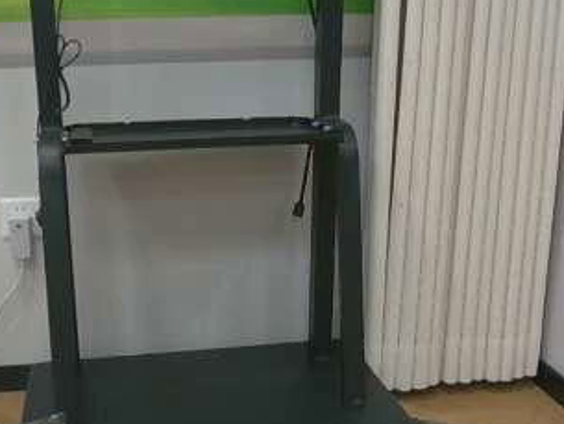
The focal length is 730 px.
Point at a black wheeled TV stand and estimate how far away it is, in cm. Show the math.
Pixel: (291, 406)
Opposite edges: (38, 150), (356, 144)
Span in pixels = √((356 - 38)² + (150 - 144)²) = 318 px
Real span ≈ 55.1 cm
Depth = focal length · real span / span in pixels = 730 · 55.1 / 318 = 126.5 cm
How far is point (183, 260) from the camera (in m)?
1.563
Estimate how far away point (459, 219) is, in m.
1.441
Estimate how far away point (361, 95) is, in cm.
147.7
